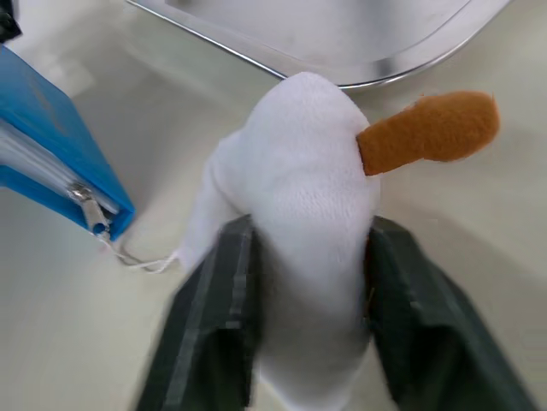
Prompt: What's the straight distance from the white plush toy seen at (299, 180) over to the spot at pixel (404, 276), in m? Answer in a sentence.
Response: It comes to 0.030 m.

Prompt: Please tell me the depth of the white plush toy seen at (299, 180) as seen from the camera. (Unit: m) Answer in a sentence.
Response: Its depth is about 0.077 m.

Prompt: Depth reading at the spot at pixel (264, 208), in m? Tell me briefly.
Response: Depth: 0.081 m.

